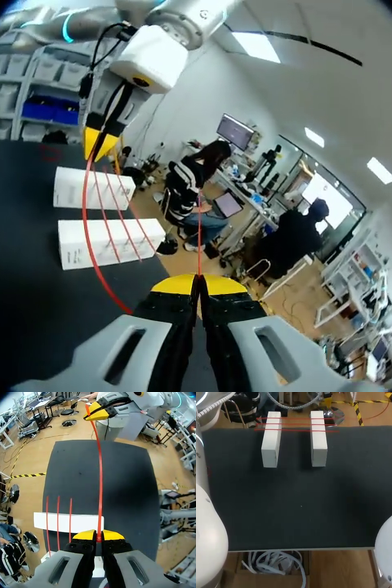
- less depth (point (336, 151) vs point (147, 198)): Point (147, 198)
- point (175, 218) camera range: 1.35m
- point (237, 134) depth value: 2.41m
